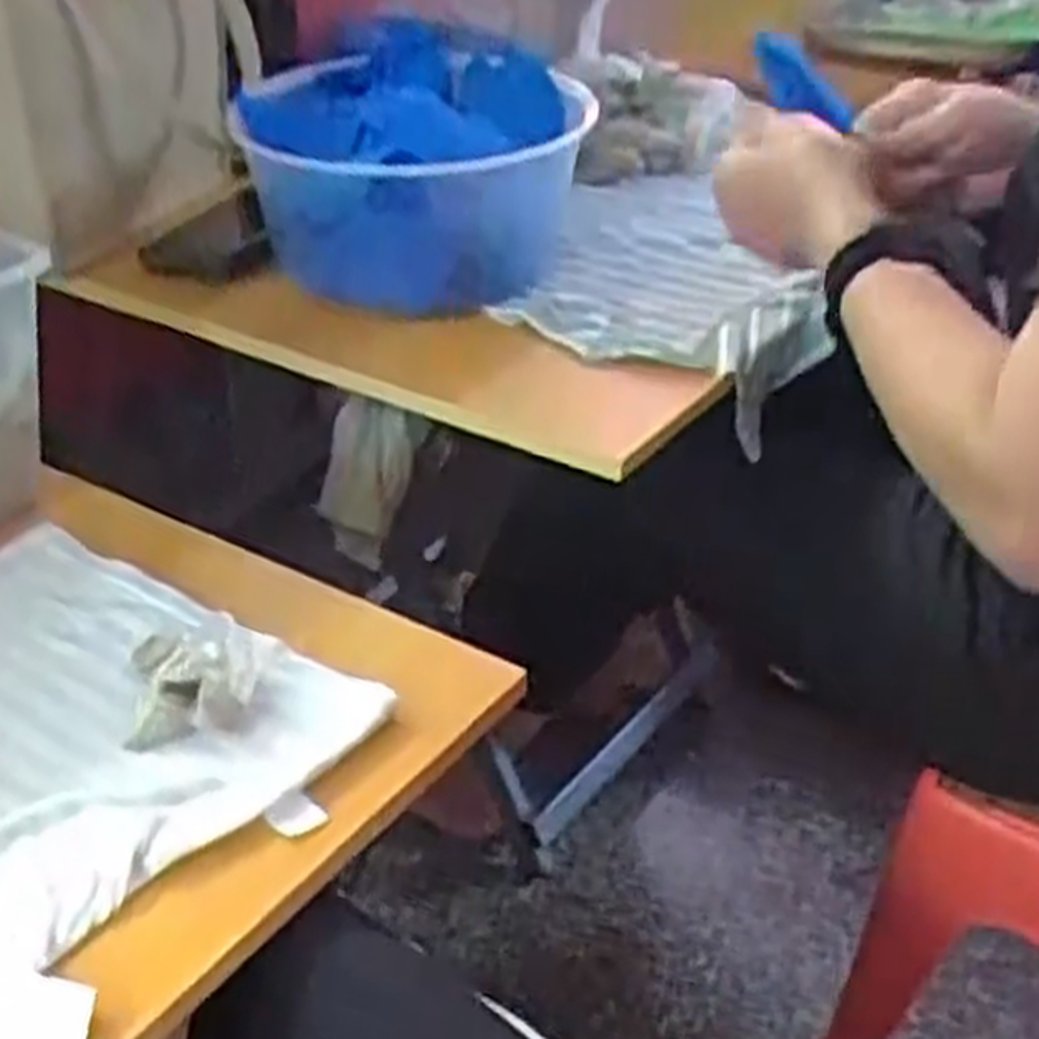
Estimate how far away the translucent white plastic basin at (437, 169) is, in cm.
85.5
